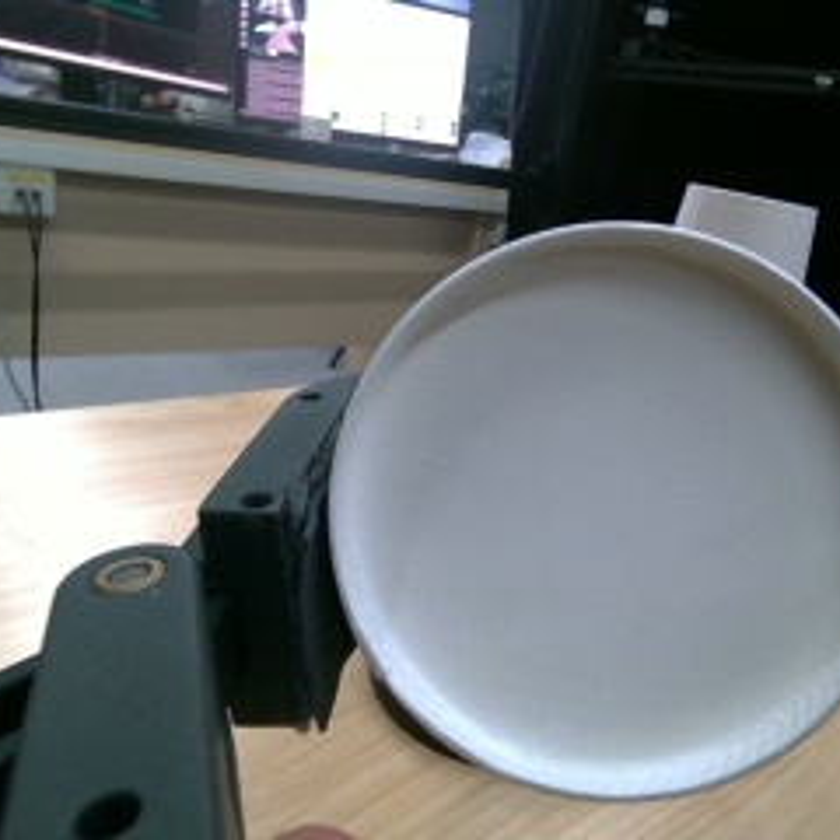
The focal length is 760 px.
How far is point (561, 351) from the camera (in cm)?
8.9
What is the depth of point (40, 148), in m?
1.30
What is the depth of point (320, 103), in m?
1.98
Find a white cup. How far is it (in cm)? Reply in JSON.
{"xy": [768, 225], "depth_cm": 30.0}
